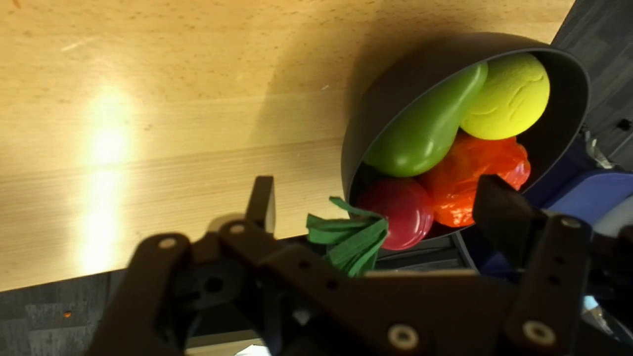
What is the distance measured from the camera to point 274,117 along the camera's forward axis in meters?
0.250

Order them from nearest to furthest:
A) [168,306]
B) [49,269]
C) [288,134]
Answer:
[168,306], [288,134], [49,269]

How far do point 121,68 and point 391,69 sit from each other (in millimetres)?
153

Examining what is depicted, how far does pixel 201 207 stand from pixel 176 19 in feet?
0.490

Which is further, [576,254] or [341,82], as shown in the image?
[341,82]

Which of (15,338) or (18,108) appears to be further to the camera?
(15,338)

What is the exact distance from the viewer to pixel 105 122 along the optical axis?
0.217 meters

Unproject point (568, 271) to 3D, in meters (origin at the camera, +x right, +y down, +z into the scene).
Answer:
(0.059, 0.021, 0.085)

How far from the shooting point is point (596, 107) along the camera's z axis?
5.911 ft

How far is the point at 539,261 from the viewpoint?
88 mm

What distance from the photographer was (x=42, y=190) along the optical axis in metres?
0.237

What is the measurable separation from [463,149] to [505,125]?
1.19 inches

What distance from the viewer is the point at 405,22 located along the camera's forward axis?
0.748ft

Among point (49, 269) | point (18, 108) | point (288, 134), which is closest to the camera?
point (18, 108)

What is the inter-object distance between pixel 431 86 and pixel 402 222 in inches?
3.77

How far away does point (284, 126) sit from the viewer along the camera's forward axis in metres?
0.259

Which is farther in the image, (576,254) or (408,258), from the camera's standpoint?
(408,258)

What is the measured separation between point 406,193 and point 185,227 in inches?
7.17

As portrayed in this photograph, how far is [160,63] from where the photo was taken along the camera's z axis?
0.202 metres

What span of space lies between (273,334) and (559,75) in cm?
23.6

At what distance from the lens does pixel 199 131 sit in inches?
9.47

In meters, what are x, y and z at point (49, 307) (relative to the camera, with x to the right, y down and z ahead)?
(-1.291, 0.616, 1.749)

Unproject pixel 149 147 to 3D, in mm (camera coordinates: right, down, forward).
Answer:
(-111, -22, 238)
